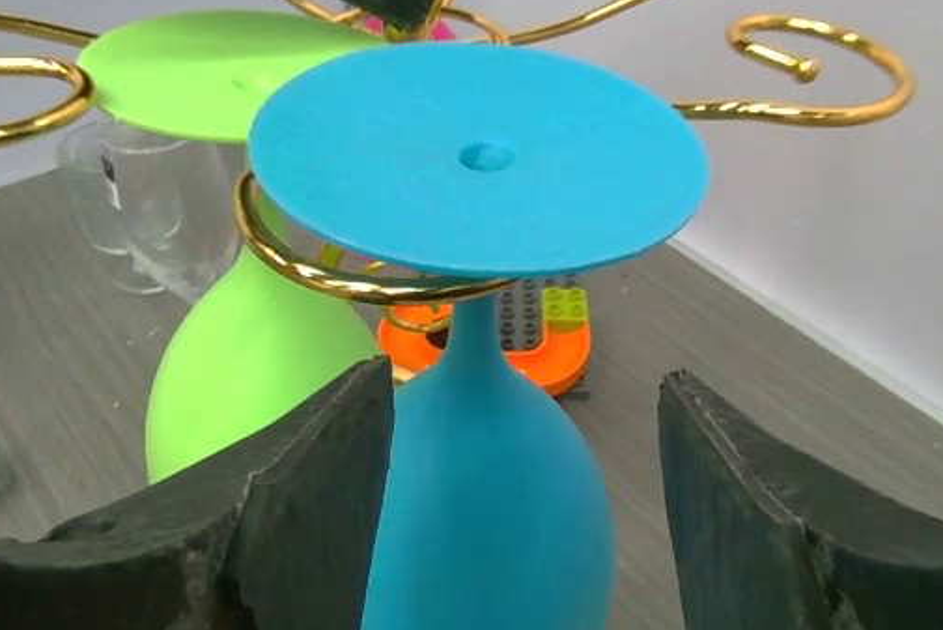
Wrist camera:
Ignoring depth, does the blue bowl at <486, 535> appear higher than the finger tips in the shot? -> no
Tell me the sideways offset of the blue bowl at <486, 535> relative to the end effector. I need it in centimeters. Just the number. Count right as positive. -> -0.7
